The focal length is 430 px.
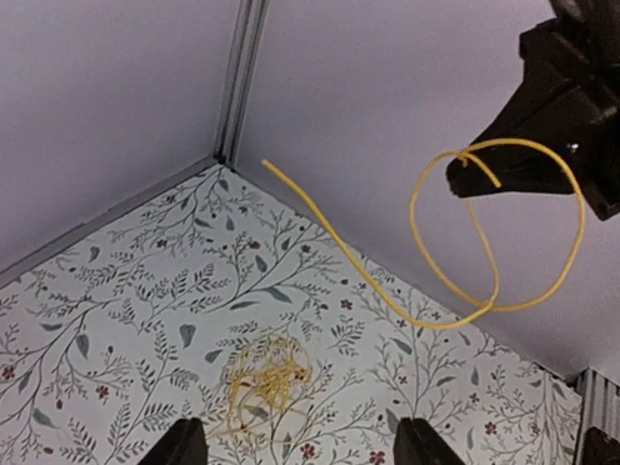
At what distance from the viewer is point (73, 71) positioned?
396 mm

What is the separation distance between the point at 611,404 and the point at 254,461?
560 millimetres

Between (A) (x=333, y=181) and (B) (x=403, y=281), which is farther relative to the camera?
(A) (x=333, y=181)

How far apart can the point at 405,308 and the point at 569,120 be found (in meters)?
0.436

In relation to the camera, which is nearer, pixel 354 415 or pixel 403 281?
pixel 354 415

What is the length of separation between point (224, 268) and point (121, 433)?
250 mm

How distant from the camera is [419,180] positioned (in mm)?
597

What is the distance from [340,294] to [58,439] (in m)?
0.385

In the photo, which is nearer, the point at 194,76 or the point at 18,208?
the point at 18,208

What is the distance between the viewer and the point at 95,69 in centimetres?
42.0

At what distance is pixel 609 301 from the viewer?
0.514m

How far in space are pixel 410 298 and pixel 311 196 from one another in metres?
0.238

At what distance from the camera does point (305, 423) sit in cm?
41.6

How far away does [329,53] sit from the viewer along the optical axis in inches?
22.48

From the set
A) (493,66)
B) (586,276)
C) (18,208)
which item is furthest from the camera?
(586,276)

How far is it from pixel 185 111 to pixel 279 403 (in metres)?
0.438

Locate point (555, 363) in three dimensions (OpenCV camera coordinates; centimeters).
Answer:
(40.7, 21.8, 60.6)

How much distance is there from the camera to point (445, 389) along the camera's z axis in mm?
491

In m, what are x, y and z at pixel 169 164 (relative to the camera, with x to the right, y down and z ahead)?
(-0.225, -0.109, 0.650)

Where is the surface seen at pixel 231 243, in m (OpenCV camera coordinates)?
(-0.107, 0.015, 0.577)

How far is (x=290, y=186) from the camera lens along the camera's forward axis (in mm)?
718

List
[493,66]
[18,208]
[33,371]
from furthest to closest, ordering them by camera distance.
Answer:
[493,66]
[18,208]
[33,371]

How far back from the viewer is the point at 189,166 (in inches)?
27.08
